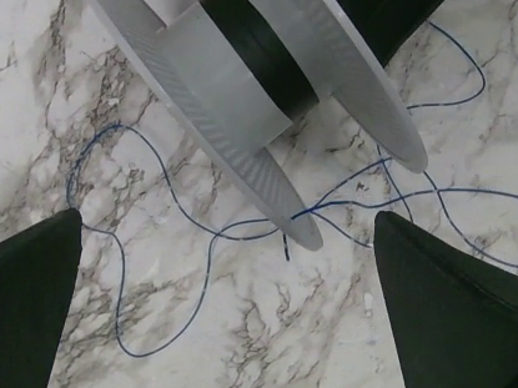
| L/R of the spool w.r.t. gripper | Right. |
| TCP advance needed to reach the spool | 0.091 m. |
